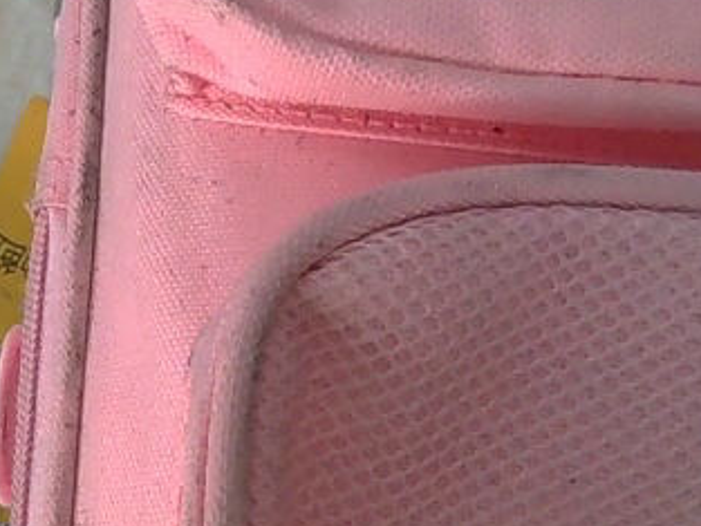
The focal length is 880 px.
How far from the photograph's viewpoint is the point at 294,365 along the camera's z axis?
88mm

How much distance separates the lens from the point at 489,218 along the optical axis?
9.6 centimetres

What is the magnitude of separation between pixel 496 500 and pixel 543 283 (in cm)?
2.3

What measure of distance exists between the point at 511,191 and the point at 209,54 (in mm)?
41

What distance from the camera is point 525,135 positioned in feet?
0.377

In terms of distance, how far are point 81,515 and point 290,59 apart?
2.47 inches

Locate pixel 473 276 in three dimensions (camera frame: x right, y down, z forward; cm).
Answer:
(1.2, 0.2, 9.4)

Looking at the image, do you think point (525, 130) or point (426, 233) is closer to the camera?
point (426, 233)

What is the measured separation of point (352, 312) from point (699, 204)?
1.51 inches

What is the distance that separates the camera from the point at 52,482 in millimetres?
109

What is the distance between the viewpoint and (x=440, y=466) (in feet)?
0.303

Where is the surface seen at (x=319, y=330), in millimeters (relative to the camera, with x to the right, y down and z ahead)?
(-3, 7, 90)

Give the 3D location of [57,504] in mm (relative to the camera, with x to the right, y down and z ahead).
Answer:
(-38, 32, 109)

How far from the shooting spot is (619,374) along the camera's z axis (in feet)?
0.314

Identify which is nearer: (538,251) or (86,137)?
(538,251)

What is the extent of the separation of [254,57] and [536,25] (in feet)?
0.111

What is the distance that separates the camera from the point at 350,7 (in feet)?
0.367

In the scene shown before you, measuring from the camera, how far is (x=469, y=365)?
9.4 cm

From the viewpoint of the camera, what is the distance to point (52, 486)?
0.358 feet

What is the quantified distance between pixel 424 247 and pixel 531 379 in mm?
18

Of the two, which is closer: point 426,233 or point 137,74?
point 426,233
